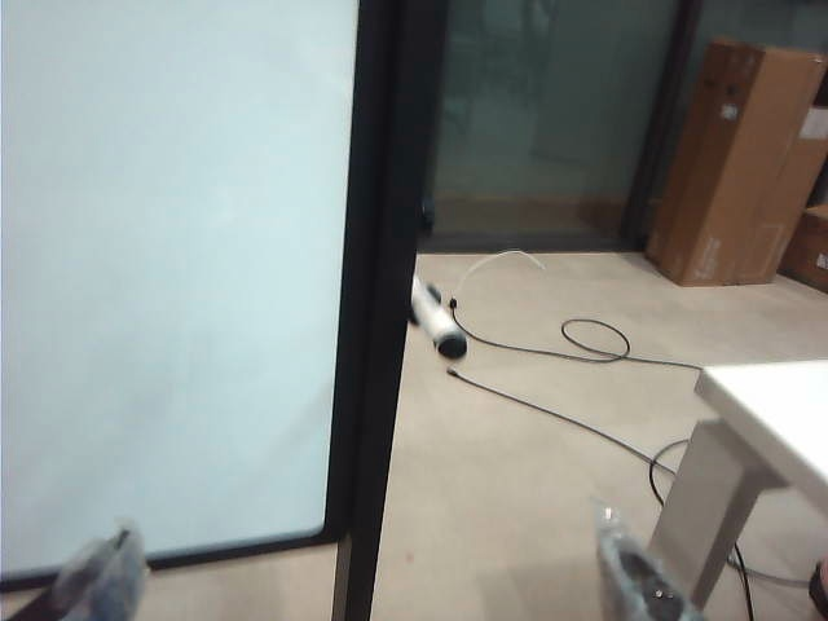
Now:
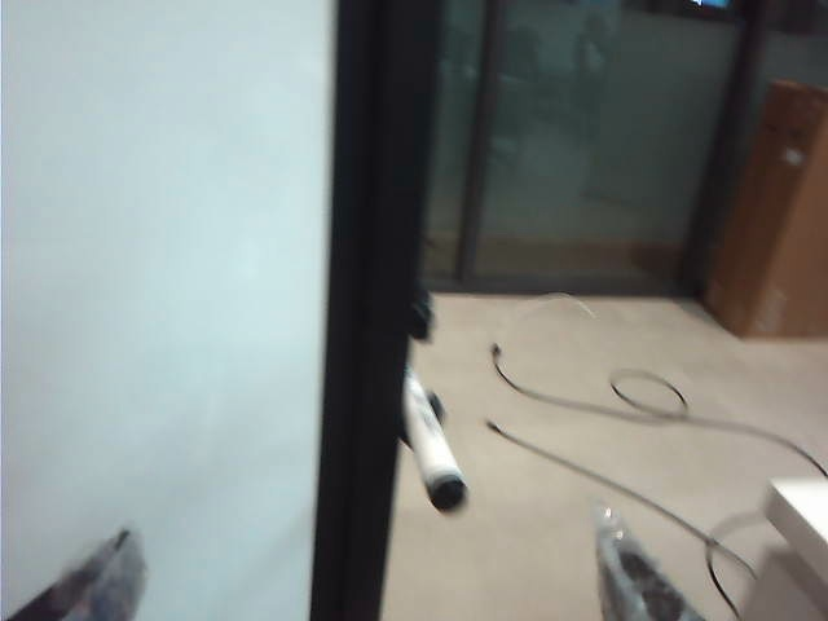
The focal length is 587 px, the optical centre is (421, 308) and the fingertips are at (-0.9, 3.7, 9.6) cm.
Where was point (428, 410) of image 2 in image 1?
[429, 296]
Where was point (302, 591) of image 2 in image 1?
[321, 462]
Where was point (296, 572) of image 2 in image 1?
[317, 444]
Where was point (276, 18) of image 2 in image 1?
out of view
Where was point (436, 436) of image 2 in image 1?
[439, 311]
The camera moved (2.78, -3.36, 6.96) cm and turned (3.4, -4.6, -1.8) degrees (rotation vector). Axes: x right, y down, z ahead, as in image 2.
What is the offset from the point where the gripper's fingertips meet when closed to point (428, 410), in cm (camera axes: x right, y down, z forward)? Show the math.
In image 1: (429, 296)
Lens distortion: small
Without the rotation = (429, 296) rotated by (-3.4, 4.6, 1.8) degrees = (476, 332)
Shift in y = 332 - 410 = -78 px
Pixels from centre = 332 - 308 = 24 px
Depth = (focal length × move down - pixels from centre × move ahead) / shift = (587 × (-3.36) - 24 × 6.96) / (-78) = (-1972.32 - 167.04) / (-78) = -2139.36 / (-78) = 27.4 cm
Right of the camera = (x - centre x) × depth / focal length = (428 - 421) × 27.4 / 587 = 0.3 cm
Down from the camera = (y - centre y) × depth / focal length = (410 - 308) × 27.4 / 587 = 4.8 cm
From the fingertips = (right, down, depth) - fingertips = (0.3, 4.8, 27.4) - (-0.9, 3.7, 9.6) = (1.2, 1.1, 17.8) cm
Between the fingers? no
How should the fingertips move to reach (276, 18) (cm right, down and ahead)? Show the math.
In image 1: out of view, so can't triangulate
Estimated depth ≈ 19.8 cm
Right of the camera = (x - centre x) × depth / focal length = (276 - 421) × 19.8 / 587 = -4.9 cm
Down from the camera = (y - centre y) × depth / focal length = (18 - 308) × 19.8 / 587 = -9.8 cm
From the fingertips = (right, down, depth) - fingertips = (-4.9, -9.8, 19.8) - (-0.9, 3.7, 9.6) = (-4.0, -13.5, 10.2) cm
Between the fingers? no
